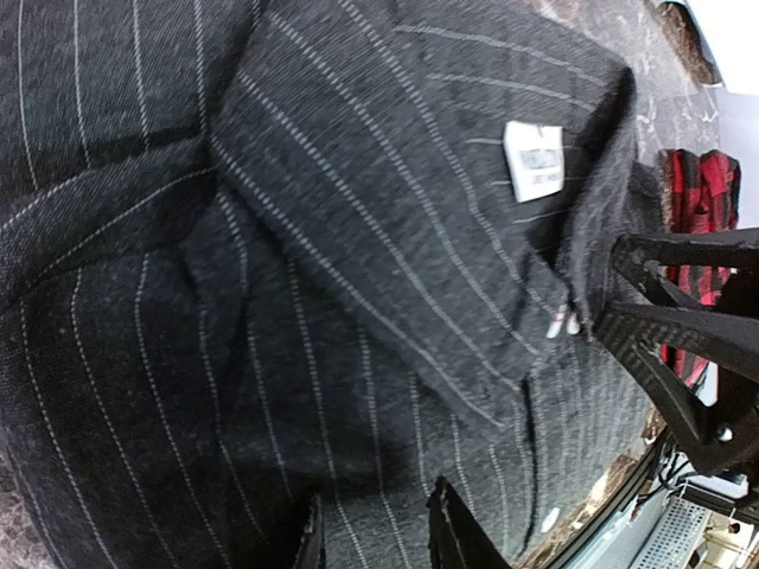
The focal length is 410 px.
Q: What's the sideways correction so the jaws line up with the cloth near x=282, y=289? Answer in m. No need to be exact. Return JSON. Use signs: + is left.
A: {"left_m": 0.02}
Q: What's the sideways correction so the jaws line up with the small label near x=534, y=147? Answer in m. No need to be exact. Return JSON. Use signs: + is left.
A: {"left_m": -0.05}
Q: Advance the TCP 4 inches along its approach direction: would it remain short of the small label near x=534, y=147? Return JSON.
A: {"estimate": false}
